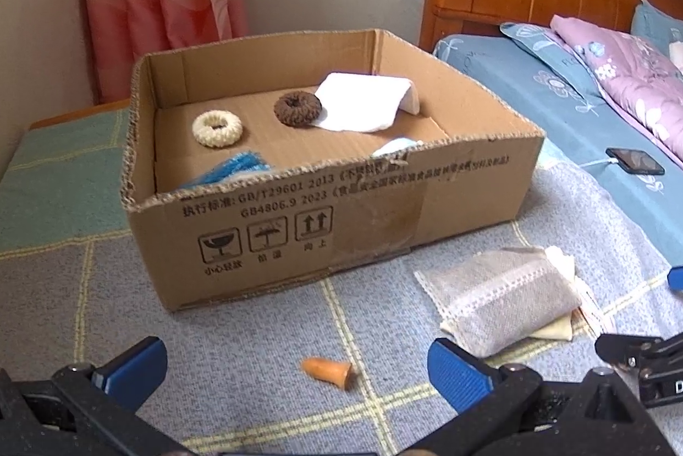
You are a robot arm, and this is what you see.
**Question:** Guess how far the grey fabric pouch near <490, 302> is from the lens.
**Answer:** 20.2 centimetres.

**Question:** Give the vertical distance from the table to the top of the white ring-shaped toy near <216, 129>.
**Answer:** 2.7 centimetres.

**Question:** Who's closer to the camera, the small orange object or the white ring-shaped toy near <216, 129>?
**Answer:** The small orange object.

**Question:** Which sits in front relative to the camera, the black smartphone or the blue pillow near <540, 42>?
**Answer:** The black smartphone.

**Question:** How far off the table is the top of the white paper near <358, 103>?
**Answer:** 4.9 centimetres.

